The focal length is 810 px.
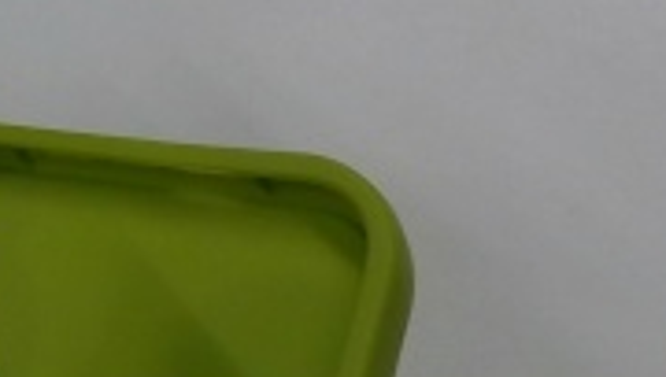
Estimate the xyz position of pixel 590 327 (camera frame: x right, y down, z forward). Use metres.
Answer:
(0.072, 0.040, 0.234)

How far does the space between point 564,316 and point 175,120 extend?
153 mm

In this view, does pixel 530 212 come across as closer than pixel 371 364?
No

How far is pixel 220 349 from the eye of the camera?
10.6 cm

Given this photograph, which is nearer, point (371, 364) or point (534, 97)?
point (371, 364)

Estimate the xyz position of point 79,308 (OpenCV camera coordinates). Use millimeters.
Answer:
(-38, 18, 117)

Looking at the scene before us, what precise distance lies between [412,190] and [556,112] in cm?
6.0

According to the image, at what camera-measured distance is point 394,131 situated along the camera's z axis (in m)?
0.287

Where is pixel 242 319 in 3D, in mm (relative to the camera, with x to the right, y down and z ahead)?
(-12, 18, 106)

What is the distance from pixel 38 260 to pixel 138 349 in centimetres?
2.6

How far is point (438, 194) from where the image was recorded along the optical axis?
268 millimetres

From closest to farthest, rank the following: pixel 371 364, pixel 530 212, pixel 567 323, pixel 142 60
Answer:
pixel 371 364 → pixel 567 323 → pixel 530 212 → pixel 142 60

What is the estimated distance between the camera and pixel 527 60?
0.304 meters

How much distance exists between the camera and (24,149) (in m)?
0.126

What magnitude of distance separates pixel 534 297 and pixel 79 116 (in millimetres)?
179

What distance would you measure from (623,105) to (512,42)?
1.91 inches

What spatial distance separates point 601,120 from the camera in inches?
11.12

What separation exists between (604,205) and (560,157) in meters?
0.023

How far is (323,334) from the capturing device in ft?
0.333

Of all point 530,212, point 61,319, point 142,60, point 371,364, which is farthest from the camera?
point 142,60

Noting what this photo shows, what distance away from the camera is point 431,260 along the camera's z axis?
0.252 m

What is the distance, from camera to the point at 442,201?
0.266 meters

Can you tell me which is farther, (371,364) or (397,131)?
(397,131)
